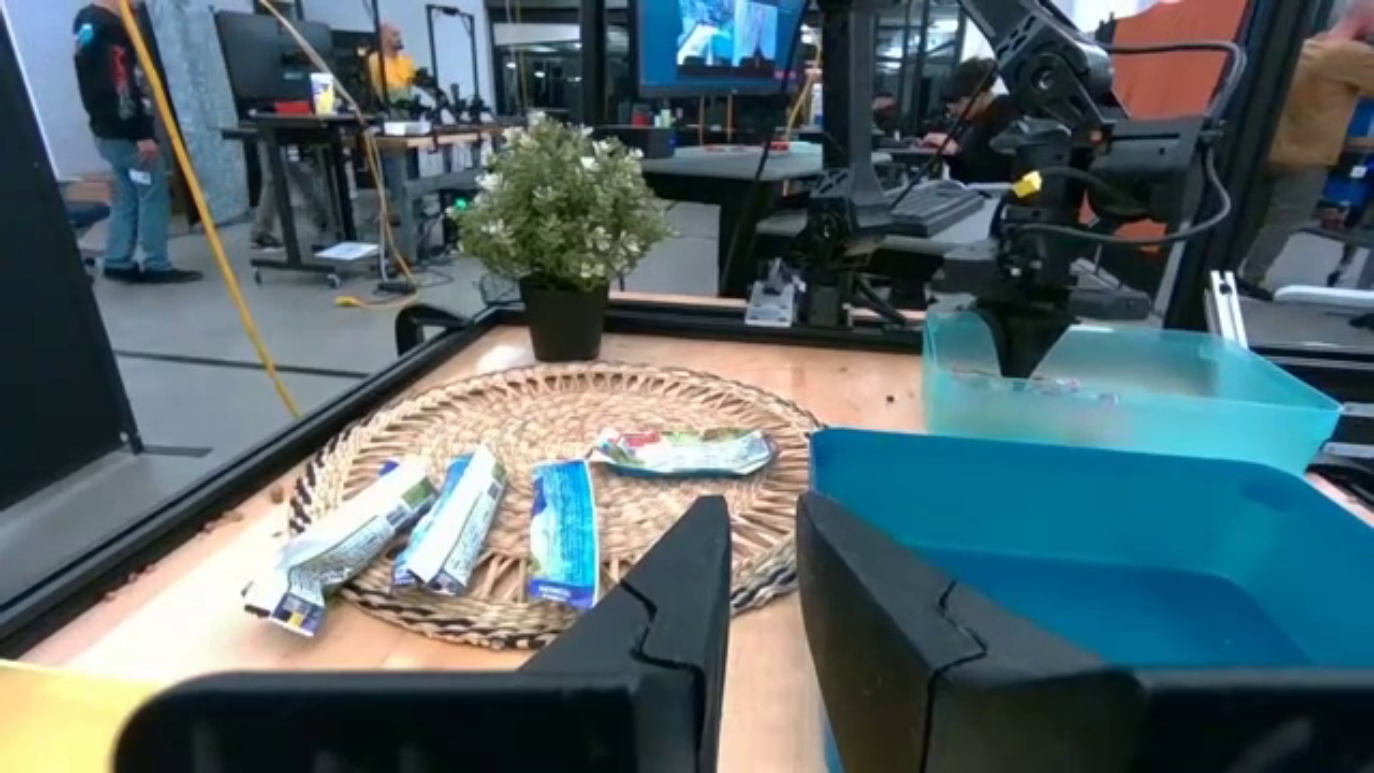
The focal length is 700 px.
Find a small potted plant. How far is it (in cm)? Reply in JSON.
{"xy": [561, 226], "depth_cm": 58.9}
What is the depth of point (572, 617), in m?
0.339
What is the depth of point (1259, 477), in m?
0.367
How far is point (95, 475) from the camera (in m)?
2.106
